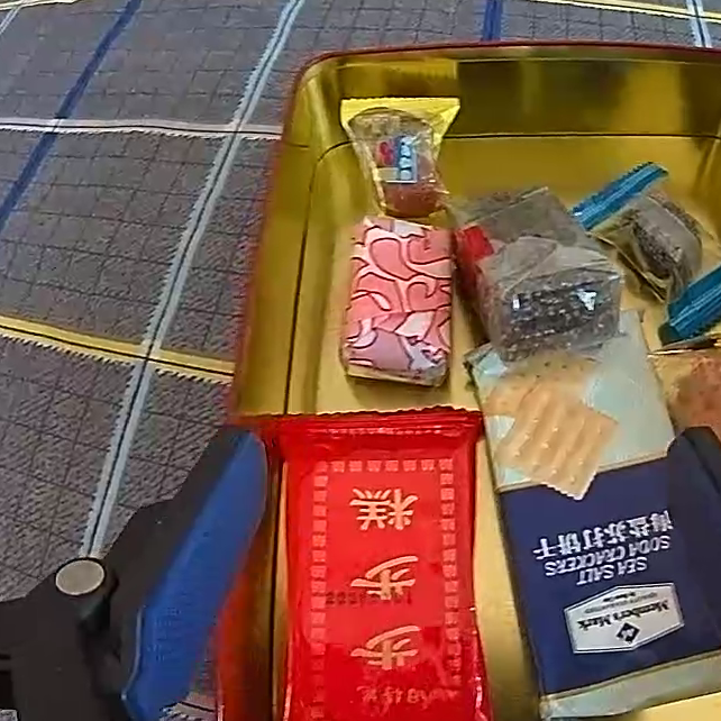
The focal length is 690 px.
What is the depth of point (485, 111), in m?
0.263
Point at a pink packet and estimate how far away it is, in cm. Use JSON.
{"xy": [398, 298], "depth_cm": 20.5}
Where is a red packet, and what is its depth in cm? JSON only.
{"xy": [385, 688], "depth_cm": 15.4}
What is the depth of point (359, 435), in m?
0.200
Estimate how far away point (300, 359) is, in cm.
22.0
